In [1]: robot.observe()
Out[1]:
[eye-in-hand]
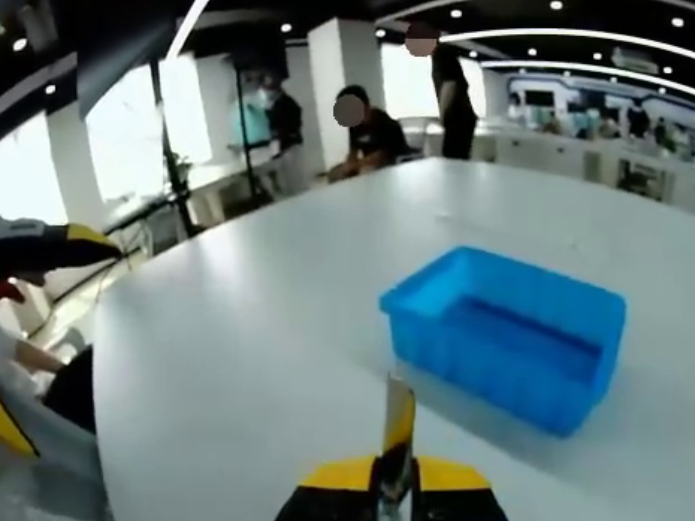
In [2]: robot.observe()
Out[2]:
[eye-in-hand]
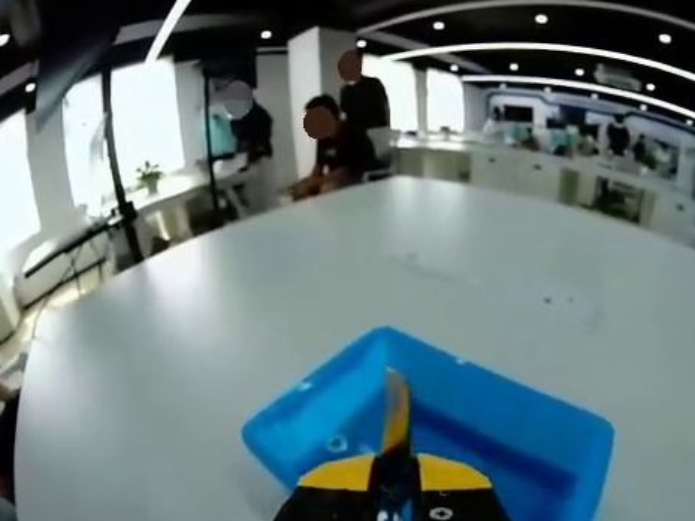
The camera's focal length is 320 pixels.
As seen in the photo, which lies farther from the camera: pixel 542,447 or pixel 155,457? Pixel 155,457
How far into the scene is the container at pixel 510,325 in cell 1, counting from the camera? 0.256 meters
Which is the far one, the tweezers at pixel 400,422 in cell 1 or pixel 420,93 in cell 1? Pixel 420,93 in cell 1
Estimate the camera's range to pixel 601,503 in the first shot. 0.095 meters
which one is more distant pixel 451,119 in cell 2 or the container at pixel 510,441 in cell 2 Pixel 451,119 in cell 2
